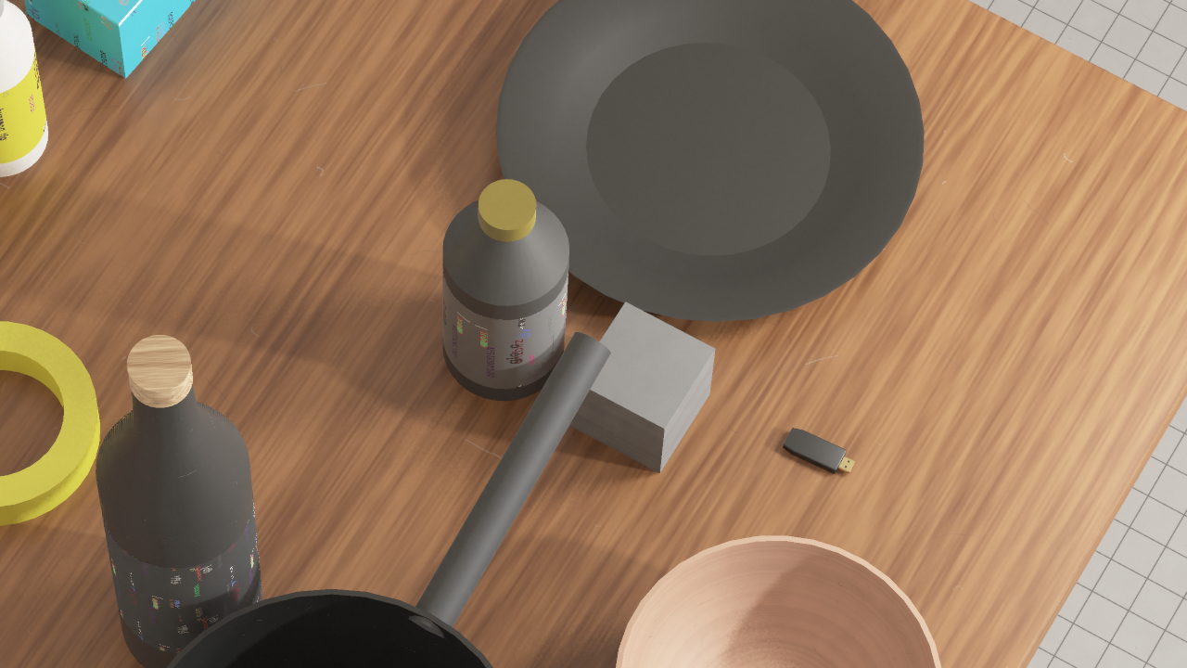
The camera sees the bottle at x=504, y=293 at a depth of 2.23 metres.
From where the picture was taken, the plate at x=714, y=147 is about 2.41 metres away.
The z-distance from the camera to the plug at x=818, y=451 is 2.32 metres.
